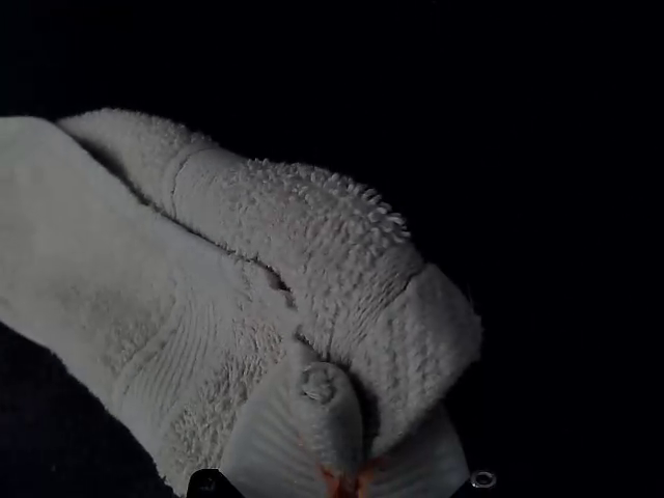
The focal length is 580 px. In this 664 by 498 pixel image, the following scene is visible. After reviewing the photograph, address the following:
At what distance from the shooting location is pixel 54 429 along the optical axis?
23.6 cm

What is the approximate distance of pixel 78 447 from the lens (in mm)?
228

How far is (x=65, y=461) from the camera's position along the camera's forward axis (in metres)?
0.23

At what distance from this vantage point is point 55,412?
23.6 cm

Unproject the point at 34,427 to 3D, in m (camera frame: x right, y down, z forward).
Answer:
(-0.156, 0.086, 0.242)

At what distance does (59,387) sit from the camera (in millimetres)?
236

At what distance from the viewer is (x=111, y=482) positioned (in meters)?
0.22

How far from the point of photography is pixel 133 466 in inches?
8.40

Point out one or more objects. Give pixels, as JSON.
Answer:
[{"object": "towel", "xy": [280, 227]}]

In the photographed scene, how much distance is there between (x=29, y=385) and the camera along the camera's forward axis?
244 mm
